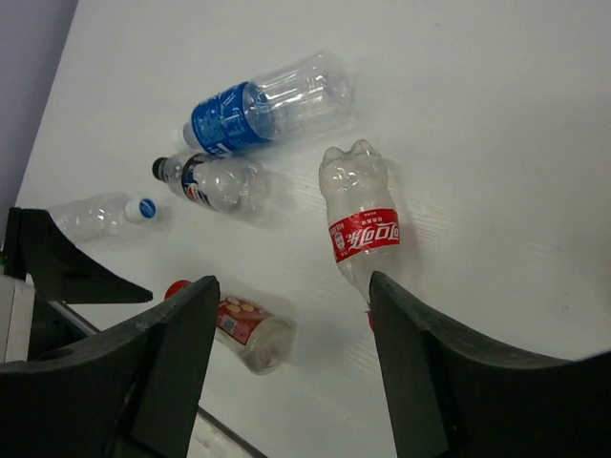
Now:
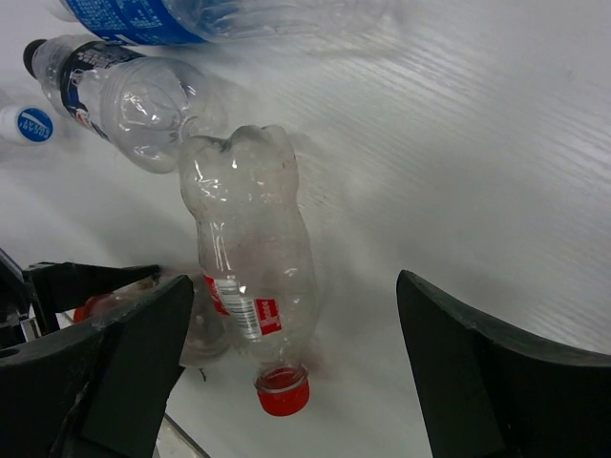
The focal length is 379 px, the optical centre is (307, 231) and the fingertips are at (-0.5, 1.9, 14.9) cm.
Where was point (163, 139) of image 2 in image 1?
[239, 193]
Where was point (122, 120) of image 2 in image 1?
[219, 184]
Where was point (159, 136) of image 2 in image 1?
[238, 192]
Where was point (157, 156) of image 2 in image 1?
[235, 202]
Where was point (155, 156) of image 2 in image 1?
[234, 202]
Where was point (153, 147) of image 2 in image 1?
[234, 197]
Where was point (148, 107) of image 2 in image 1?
[233, 176]
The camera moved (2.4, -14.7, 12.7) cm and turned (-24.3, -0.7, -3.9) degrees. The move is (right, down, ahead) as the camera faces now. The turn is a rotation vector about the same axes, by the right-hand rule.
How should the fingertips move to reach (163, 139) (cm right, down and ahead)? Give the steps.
Match in image 1: (239, 193)
Lens distortion: small
Corrected for the turn = (239, 193) rotated by (24.3, 0.7, 3.9) degrees = (243, 7)
Shift in y = 7 − 139 = -132 px
Pixels from centre = 7 − 231 = -224 px
Depth = (focal length × move down − pixels from centre × move ahead) / shift = (379 × (-14.7) − (-224) × 12.7) / (-132) = (-5571.3 − (-2844.8)) / (-132) = -2726.5 / (-132) = 20.7 cm
Right of the camera = (x − centre x) × depth / focal length = (163 − 307) × 20.7 / 379 = -7.9 cm
Down from the camera = (y − centre y) × depth / focal length = (139 − 231) × 20.7 / 379 = -5.0 cm
From the fingertips = (right, down, depth) − fingertips = (-7.9, -5.0, 20.7) − (-0.5, 1.9, 14.9) = (-7.4, -6.9, 5.8) cm
Would closing now pinch that exact spot? no
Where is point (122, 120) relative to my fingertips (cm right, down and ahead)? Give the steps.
Match in image 1: (219, 184)
Lens distortion: small
Corrected for the turn = (219, 184) rotated by (24.3, 0.7, 3.9) degrees = (220, -7)
Shift in y = -7 − 120 = -127 px
Pixels from centre = -7 − 231 = -238 px
Depth = (focal length × move down − pixels from centre × move ahead) / shift = (379 × (-14.7) − (-238) × 12.7) / (-127) = (-5571.3 − (-3022.6)) / (-127) = -2548.7 / (-127) = 20.1 cm
Right of the camera = (x − centre x) × depth / focal length = (122 − 307) × 20.1 / 379 = -9.8 cm
Down from the camera = (y − centre y) × depth / focal length = (120 − 231) × 20.1 / 379 = -5.9 cm
From the fingertips = (right, down, depth) − fingertips = (-9.8, -5.9, 20.1) − (-0.5, 1.9, 14.9) = (-9.3, -7.8, 5.2) cm
Would closing now pinch that exact spot? no
